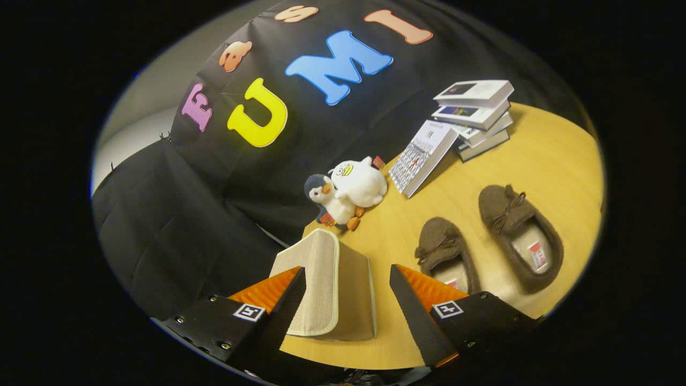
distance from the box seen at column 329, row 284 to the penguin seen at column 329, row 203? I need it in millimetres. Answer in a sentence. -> That's roughly 348 mm.
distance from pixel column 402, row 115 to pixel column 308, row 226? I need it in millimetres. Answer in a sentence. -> That's roughly 786 mm.
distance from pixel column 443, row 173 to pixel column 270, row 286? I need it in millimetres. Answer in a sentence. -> That's roughly 476 mm.
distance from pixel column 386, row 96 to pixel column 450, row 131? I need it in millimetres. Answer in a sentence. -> That's roughly 327 mm.
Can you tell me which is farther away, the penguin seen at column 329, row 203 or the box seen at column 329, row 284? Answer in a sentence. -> The penguin is further away.
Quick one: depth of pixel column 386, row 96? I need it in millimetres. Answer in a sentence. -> It's roughly 547 mm from the lens.
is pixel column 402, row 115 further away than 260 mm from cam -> Yes.
